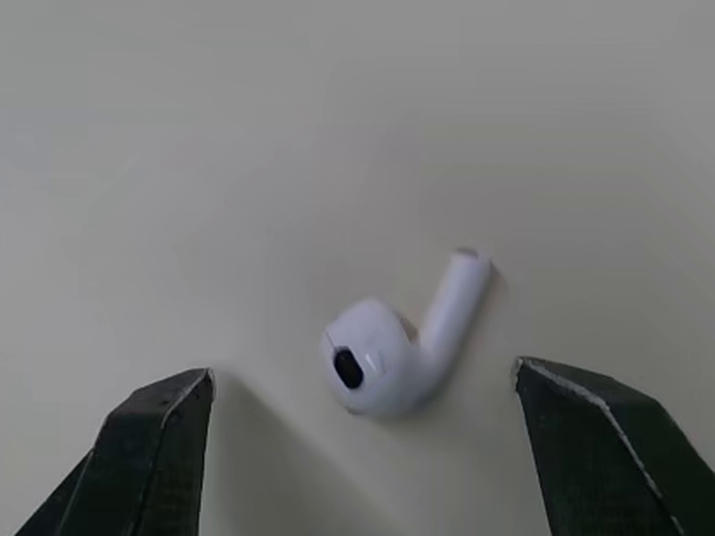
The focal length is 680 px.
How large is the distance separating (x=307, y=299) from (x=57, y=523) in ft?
0.172

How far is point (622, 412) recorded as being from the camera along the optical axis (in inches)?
2.91

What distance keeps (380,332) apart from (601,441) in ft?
0.117

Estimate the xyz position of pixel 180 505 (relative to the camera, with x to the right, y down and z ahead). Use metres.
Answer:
(-0.021, 0.028, 0.076)

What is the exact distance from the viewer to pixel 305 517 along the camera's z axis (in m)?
0.100

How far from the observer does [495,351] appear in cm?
10.4

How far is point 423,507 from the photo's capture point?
99 millimetres

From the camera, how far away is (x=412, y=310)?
0.344 ft

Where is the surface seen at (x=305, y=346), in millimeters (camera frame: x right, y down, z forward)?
(-8, 12, 105)

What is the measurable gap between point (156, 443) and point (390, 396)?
39 millimetres

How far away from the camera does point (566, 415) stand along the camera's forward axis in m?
0.084

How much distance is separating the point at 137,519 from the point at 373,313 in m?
0.049

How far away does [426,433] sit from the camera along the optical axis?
0.102 m

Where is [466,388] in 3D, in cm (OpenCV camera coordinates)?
(1.6, 1.8, 10.3)

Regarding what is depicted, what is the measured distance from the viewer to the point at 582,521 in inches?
3.11

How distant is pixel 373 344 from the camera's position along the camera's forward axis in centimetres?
9.9
